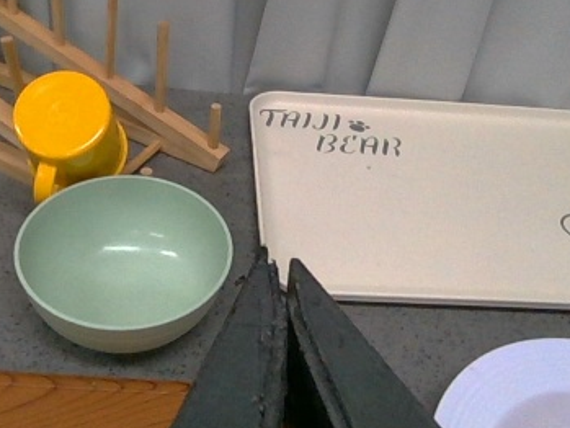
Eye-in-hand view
Which is at a greater distance from the camera, point column 221, row 169 or point column 454, row 384? point column 221, row 169
What's the z-distance of point column 267, row 173 from the camera, in centimeters? Round it. 59
how far is it point column 484, row 15 to the plate near column 536, row 402
(Unit: centimeters) Round it. Don't guess: give "N/A" if it isn't shown. 38
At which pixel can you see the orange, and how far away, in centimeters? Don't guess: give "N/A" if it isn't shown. N/A
